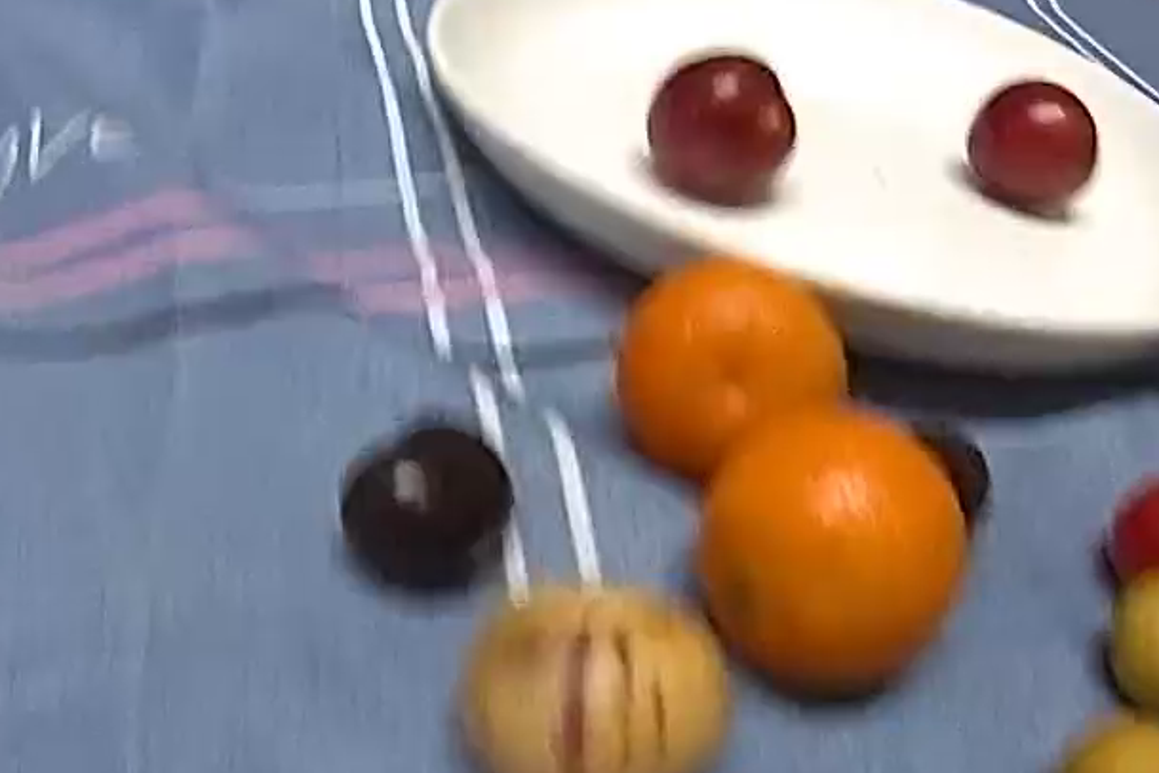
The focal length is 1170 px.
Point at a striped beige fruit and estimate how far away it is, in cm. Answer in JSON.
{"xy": [590, 699], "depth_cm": 15.5}
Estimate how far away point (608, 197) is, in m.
0.24
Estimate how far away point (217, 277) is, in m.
0.24
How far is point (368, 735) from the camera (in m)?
0.18
